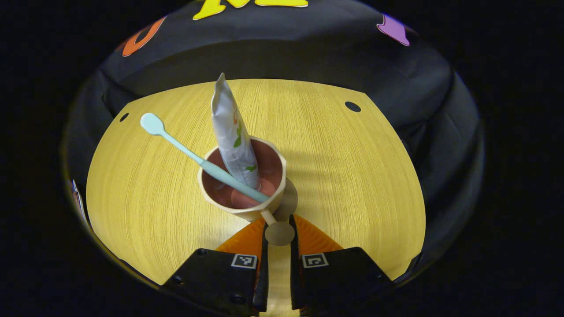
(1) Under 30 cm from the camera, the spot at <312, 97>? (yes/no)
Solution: No.
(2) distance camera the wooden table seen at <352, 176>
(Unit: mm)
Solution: Around 270 mm.
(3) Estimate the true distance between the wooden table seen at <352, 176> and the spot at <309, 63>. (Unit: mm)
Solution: Close to 405 mm.
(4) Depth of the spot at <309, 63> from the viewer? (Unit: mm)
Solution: Its depth is about 339 mm.
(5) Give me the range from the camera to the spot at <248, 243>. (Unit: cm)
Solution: Approximately 8.3 cm.
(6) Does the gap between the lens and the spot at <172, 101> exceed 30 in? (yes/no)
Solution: No.
